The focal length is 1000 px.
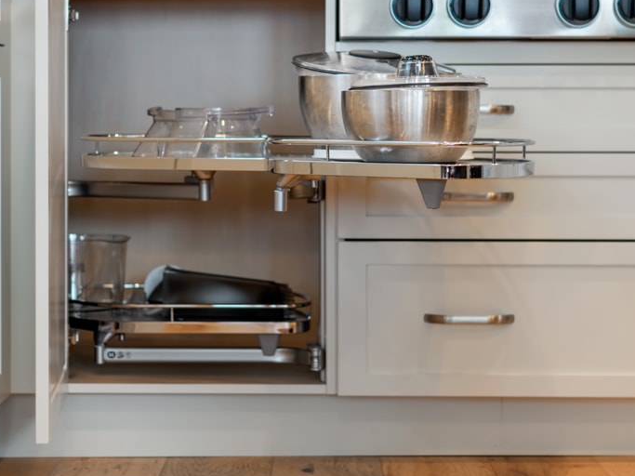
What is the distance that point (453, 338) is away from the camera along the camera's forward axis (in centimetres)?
175

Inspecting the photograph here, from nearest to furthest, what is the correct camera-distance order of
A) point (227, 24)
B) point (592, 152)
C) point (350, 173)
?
1. point (350, 173)
2. point (592, 152)
3. point (227, 24)

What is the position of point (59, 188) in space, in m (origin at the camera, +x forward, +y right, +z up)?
(1.58, -0.40, 0.08)

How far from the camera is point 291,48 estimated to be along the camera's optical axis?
2.22 metres

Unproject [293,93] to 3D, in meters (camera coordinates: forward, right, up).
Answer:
(2.22, -0.05, 0.32)

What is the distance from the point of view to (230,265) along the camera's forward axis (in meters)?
2.27

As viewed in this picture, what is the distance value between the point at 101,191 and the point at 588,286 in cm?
100

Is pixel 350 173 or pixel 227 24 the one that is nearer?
pixel 350 173

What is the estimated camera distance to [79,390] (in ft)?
5.96

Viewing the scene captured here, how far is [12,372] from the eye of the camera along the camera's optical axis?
178 cm

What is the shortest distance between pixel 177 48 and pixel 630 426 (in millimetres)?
1249

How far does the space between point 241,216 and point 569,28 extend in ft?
2.93

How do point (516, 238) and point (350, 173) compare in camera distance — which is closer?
point (350, 173)

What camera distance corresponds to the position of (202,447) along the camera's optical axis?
6.10ft

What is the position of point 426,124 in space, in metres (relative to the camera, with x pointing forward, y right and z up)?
(1.23, 0.14, 0.14)

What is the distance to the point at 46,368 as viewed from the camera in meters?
1.44

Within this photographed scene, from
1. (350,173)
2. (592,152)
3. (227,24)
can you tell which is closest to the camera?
(350,173)

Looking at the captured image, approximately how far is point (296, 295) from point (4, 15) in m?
0.75

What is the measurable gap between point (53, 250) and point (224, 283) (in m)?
0.46

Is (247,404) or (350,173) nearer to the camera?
(350,173)

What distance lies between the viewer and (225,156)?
5.29 ft

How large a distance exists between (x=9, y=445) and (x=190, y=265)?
0.58 meters

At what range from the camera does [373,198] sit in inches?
68.6
